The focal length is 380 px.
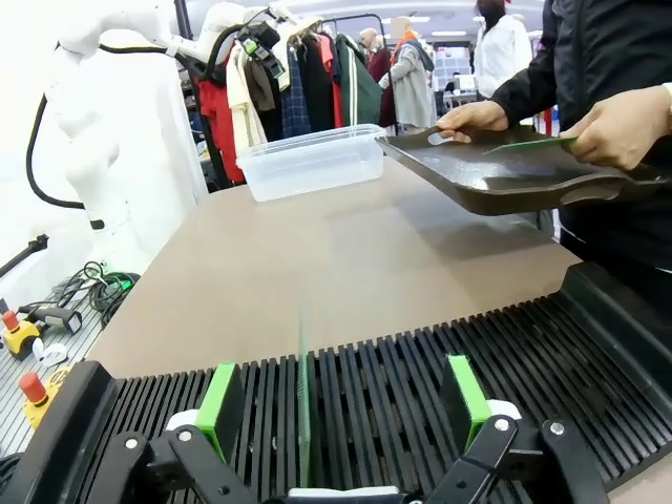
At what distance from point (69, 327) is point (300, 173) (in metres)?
0.621

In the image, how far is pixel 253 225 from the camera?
27.08 inches

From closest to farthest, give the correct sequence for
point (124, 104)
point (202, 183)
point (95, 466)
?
point (95, 466)
point (124, 104)
point (202, 183)

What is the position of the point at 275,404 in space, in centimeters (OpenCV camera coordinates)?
(-4.4, 10.3, 25.5)

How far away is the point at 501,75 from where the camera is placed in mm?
1957

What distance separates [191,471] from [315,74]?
1922mm

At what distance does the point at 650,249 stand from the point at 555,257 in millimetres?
159

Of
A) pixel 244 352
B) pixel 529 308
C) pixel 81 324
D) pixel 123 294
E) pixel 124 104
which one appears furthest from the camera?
pixel 124 104

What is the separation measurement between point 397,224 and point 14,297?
1.133 meters

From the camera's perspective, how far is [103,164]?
0.793 m

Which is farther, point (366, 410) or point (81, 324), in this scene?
point (81, 324)

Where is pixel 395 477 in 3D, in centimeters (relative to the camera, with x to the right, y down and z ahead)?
(3.2, 12.0, 18.5)

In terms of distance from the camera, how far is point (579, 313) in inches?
10.69

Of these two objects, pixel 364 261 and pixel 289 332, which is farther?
pixel 364 261

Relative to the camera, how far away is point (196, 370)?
0.326 meters

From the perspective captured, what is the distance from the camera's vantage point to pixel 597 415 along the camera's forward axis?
0.185 meters

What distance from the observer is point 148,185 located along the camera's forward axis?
6.071 ft

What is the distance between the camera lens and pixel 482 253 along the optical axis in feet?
1.432

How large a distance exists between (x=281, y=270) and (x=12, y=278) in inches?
40.44

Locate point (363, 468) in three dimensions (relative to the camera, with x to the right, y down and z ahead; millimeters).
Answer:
(15, 120, 196)

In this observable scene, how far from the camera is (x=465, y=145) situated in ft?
2.030

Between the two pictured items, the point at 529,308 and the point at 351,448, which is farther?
the point at 529,308

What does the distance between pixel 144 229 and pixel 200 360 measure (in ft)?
6.112
